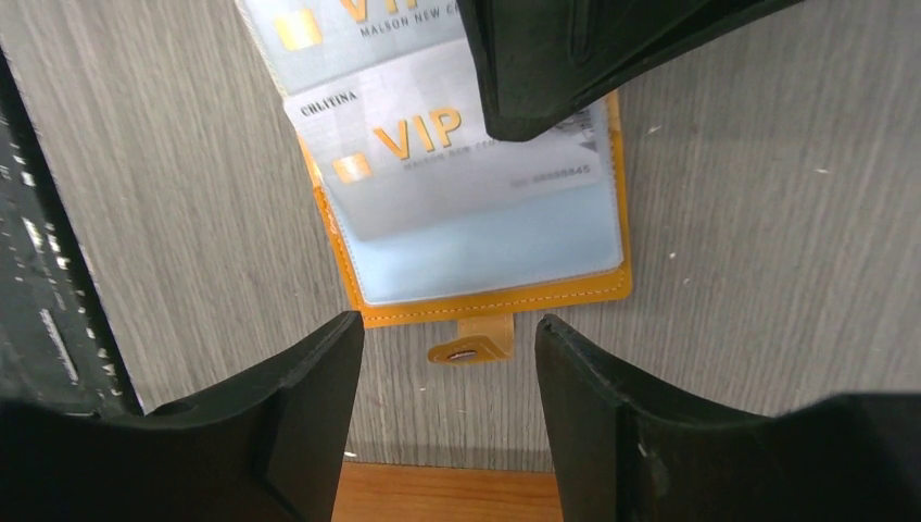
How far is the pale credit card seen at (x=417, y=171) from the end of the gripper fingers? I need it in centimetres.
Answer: 4.9cm
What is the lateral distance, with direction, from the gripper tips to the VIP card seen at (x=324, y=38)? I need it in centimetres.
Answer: 3.3cm left
